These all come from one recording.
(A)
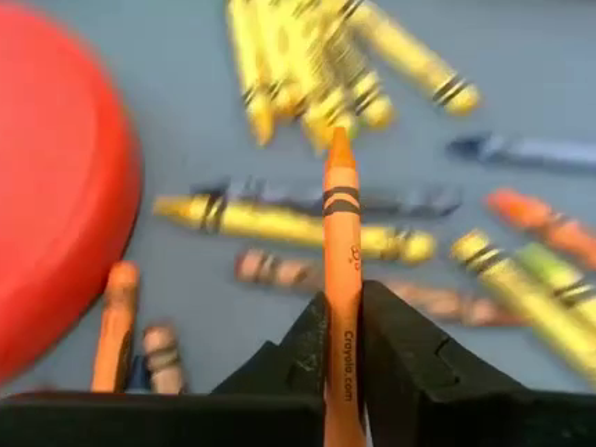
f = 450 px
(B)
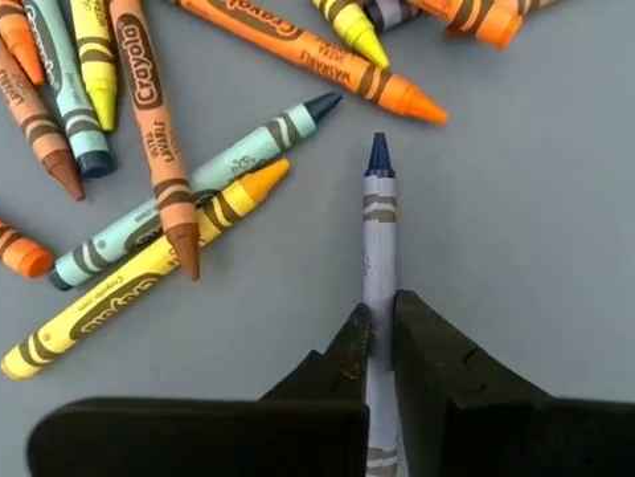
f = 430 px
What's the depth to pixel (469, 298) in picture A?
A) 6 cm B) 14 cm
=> B) 14 cm
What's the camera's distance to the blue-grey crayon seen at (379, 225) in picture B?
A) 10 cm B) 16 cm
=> A) 10 cm
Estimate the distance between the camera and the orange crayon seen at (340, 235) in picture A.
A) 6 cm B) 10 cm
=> B) 10 cm
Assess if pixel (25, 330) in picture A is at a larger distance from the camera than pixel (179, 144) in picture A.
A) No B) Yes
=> A) No
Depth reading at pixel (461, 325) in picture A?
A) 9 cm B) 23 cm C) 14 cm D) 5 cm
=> C) 14 cm
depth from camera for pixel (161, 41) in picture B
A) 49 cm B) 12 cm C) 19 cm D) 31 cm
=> B) 12 cm
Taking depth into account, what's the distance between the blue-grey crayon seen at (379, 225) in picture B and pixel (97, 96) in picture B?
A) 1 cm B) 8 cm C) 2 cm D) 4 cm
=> B) 8 cm
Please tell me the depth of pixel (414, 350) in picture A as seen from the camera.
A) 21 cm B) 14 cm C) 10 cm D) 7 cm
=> D) 7 cm
